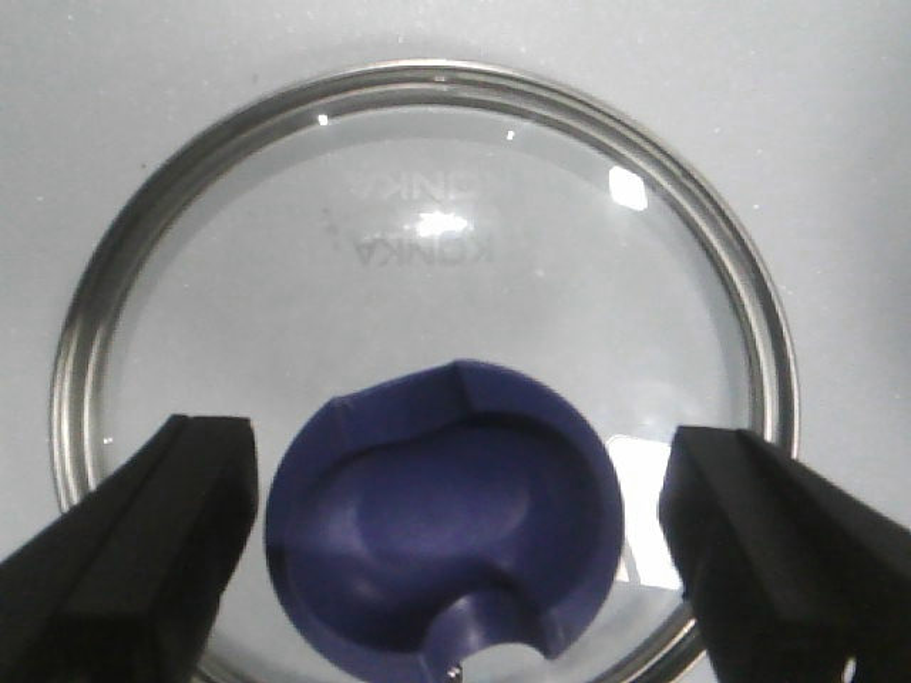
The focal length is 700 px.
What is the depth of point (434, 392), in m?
0.119
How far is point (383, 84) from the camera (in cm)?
16.4
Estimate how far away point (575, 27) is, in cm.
16.6
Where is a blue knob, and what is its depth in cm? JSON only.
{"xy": [447, 520], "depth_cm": 12.1}
